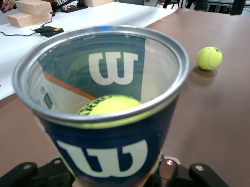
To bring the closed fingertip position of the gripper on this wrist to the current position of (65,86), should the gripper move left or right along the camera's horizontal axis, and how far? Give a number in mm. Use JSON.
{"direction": "left", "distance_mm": 39}

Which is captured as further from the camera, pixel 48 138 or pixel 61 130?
pixel 48 138

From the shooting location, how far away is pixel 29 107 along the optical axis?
6.4 cm

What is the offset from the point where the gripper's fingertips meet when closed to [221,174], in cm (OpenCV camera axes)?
(15.2, 5.7, 5.9)

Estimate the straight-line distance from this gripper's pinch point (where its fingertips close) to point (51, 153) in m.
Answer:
0.149

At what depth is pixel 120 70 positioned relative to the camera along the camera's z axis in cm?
13.4

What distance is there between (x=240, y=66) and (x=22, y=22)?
39.56 inches

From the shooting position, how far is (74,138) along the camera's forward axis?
0.065m

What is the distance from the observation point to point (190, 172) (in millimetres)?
104

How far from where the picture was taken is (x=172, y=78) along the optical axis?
0.335 feet

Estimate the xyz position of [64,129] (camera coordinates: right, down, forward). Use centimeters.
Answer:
(-2.6, 1.4, 6.2)

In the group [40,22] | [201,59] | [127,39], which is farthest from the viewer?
[40,22]

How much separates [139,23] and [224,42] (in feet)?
1.406

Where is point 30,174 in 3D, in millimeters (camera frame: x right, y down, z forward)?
(-63, 53, 99)

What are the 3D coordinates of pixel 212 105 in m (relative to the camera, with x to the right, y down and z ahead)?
(0.192, 0.024, 0.334)

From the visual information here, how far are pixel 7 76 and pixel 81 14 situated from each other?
0.721 metres

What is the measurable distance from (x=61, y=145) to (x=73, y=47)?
0.253ft

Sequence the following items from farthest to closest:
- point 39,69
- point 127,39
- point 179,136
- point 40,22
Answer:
point 40,22 > point 179,136 > point 127,39 > point 39,69

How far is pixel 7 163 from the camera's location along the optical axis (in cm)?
24.1

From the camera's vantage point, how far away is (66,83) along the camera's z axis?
0.122 m

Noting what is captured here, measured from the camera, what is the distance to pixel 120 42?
12.3 centimetres

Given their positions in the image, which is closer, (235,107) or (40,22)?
(235,107)

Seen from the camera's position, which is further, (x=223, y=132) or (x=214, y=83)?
(x=214, y=83)

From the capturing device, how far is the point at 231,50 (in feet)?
1.792

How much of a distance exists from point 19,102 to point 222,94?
1.572 feet

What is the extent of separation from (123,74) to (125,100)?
0.023m

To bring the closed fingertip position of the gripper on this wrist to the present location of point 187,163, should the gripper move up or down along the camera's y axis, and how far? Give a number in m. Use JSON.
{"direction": "down", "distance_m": 0.046}
